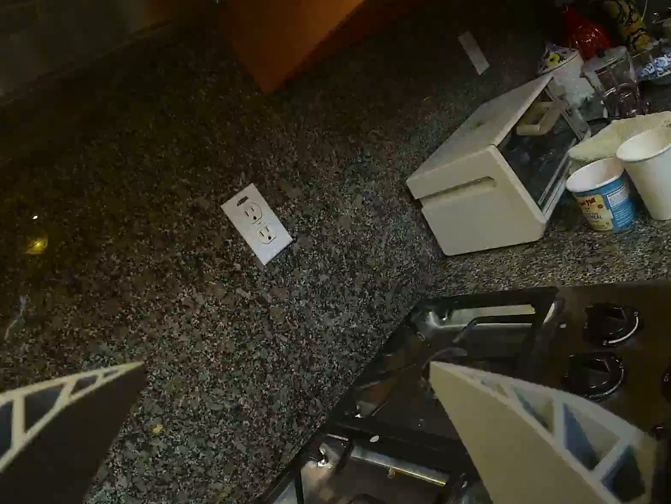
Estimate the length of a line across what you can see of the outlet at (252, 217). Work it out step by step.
Physical size ≈ 11.3 cm
Edges: (236, 194), (278, 252)
Size in pixels = √((278 − 236)² + (252 − 194)²) = 72 px
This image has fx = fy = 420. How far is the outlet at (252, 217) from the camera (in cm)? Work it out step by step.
Depth = focal length × physical size / size in pixels = 420 × 11.3 / 72 = 65.9 cm
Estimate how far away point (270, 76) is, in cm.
65.2
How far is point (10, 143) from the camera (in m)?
0.48
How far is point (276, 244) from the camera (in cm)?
66.1
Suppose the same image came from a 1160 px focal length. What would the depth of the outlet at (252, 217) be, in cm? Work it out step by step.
Depth = focal length × physical size / size in pixels = 1160 × 11.3 / 72 = 182.1 cm
